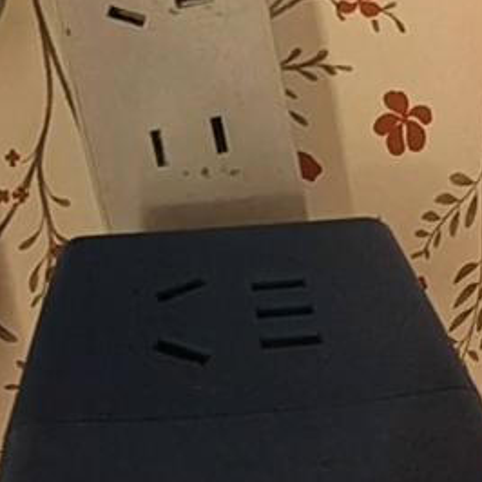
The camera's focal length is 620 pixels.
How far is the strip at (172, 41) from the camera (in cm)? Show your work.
Physical span ≈ 4.4 cm
Opposite edges: (62, 64), (271, 21)
Apparent span = √((271 − 62)² + (64 − 21)²) = 213 px
Depth = focal length × physical span ÷ apparent span = 620 × 4.4 ÷ 213 = 12.8 cm
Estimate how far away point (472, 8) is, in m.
0.158
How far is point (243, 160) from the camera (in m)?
0.129
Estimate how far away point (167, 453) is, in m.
0.062
